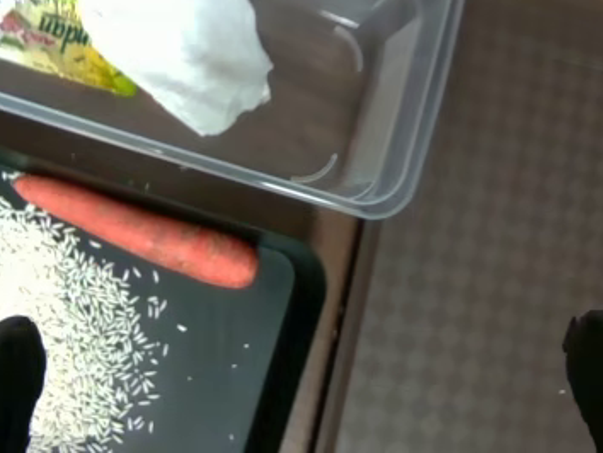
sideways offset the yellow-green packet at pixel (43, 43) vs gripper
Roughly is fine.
About 14 cm to the left, I think.

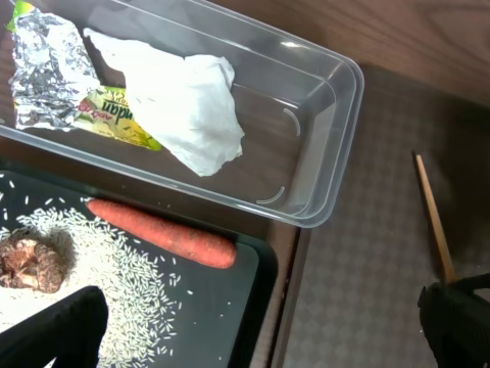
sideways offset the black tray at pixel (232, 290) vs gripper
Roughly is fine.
About 3 cm to the left, I think.

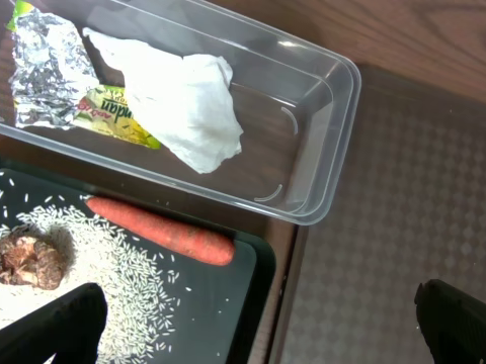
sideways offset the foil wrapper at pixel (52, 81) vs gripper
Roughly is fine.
About 18 cm to the left, I think.

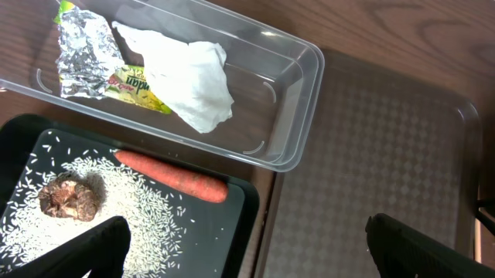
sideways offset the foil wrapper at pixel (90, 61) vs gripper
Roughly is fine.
About 18 cm to the left, I think.

